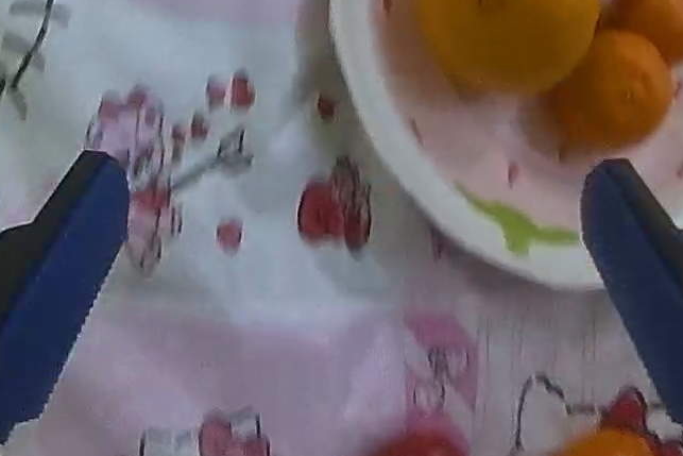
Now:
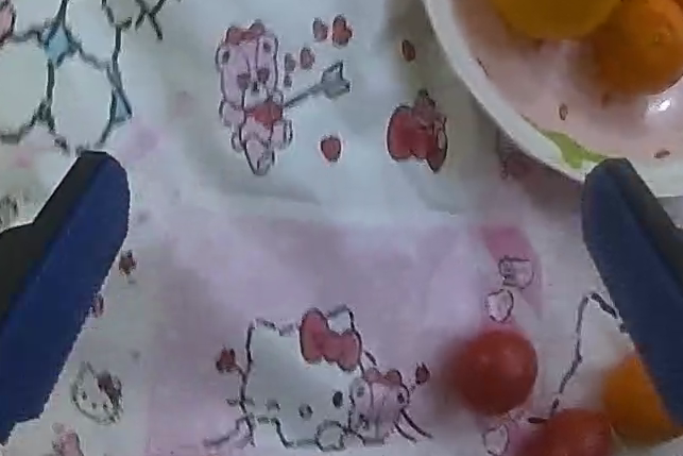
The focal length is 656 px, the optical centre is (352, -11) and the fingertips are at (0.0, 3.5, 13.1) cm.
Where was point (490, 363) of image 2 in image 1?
out of view
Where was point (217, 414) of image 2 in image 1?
out of view
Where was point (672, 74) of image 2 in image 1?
[644, 133]
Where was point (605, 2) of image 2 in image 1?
[566, 58]
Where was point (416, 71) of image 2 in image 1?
[335, 134]
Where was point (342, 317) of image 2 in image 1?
[247, 421]
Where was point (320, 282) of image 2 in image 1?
[220, 384]
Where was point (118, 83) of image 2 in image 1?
out of view
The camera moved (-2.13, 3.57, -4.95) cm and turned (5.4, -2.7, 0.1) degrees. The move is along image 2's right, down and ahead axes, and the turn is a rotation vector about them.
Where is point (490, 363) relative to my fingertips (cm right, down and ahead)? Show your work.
Same point in image 1: out of view, so can't triangulate
Depth by eye ≈ 19.7 cm
Right of the camera ≈ 4.8 cm
Down from the camera ≈ 13.0 cm
From the fingertips = (right, down, depth) - fingertips = (4.8, 13.0, 19.7) - (0.0, 3.5, 13.1) = (4.8, 9.5, 6.6) cm
Between the fingers? no
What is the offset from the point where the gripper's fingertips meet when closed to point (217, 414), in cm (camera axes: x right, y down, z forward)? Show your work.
Same point in image 1: out of view, so can't triangulate
Depth by eye ≈ 17.7 cm
Right of the camera ≈ -4.4 cm
Down from the camera ≈ 13.8 cm
From the fingertips = (right, down, depth) - fingertips = (-4.4, 13.8, 17.7) - (0.0, 3.5, 13.1) = (-4.4, 10.3, 4.6) cm
Between the fingers? no
